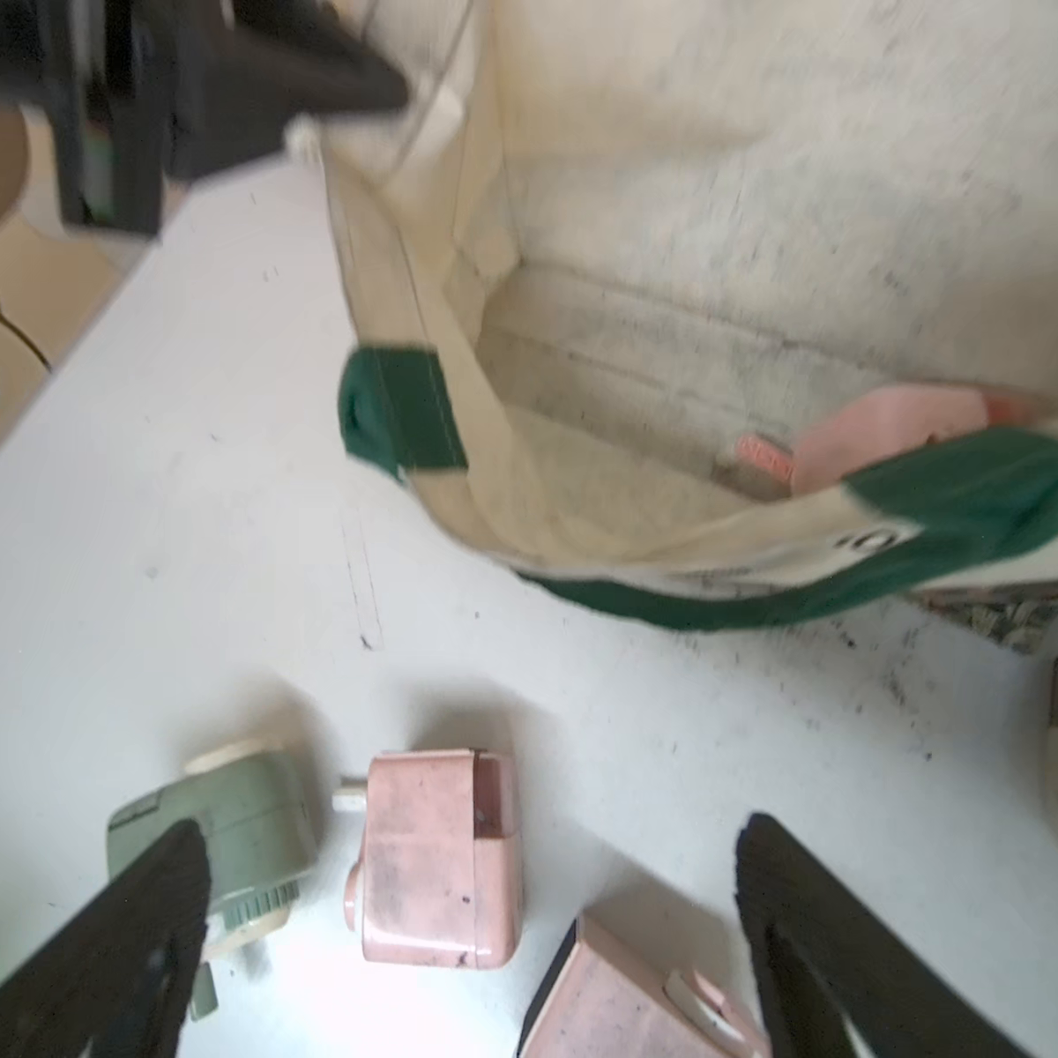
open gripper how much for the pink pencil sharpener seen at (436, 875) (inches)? Probably around 2.8 inches.
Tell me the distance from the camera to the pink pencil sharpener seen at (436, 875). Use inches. It's about 9.7 inches away.
